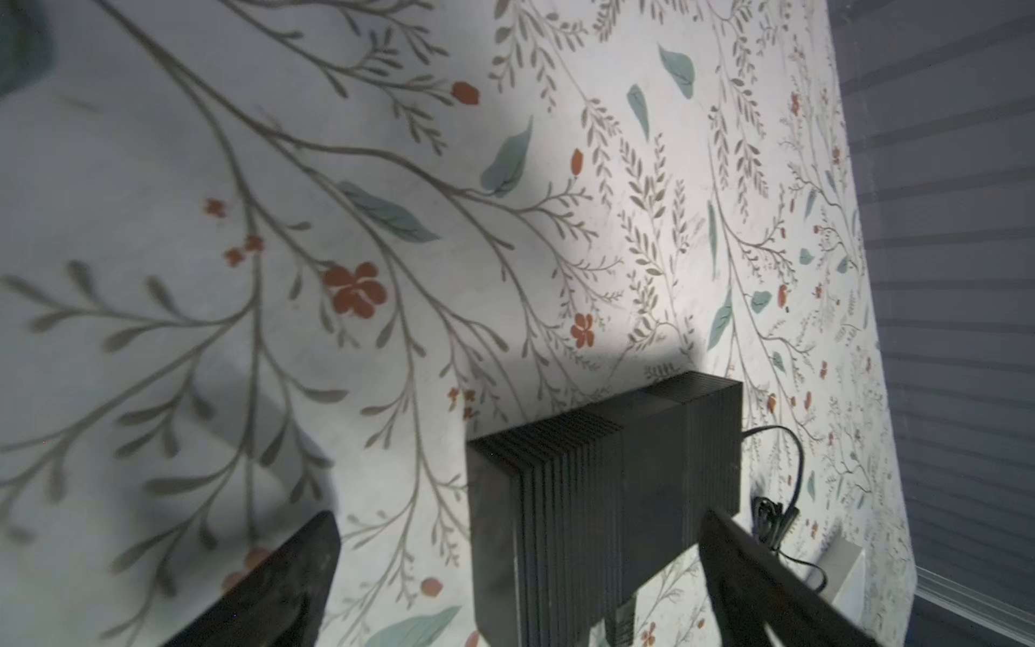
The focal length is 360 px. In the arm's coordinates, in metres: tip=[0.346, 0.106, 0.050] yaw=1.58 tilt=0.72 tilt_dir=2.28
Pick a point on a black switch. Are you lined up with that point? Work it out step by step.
Black switch: at (605, 492)
Spot straight below the gripper: (462, 487)
Gap right in the picture ≈ 0.045 m
Gap up in the picture ≈ -0.006 m
Picture right, in the arm's axes = (cos(yaw), sin(yaw)) = (cos(1.58), sin(1.58)) = (-0.009, 1.000)
Picture up, in the arm's axes = (-sin(yaw), cos(yaw)) = (-1.000, -0.009)
Move = gap right × picture right + gap up × picture up = 0.045 × (-0.009, 1.000) + (-0.006) × (-1.000, -0.009) = (0.006, 0.045) m
Target = tip + move = (0.346, 0.106) + (0.006, 0.045) = (0.352, 0.151) m
Length of the move = √(0.006² + 0.045²) = 0.045 m
Lined up (within 0.02 m)? 0.045 ≥ 0.02, so no
